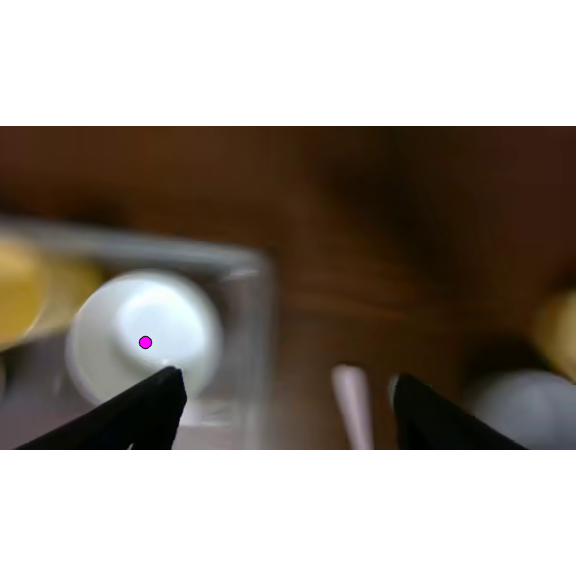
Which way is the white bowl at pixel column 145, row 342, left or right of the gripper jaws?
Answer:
left
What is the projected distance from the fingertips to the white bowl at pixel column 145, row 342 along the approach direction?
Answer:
16.7 cm
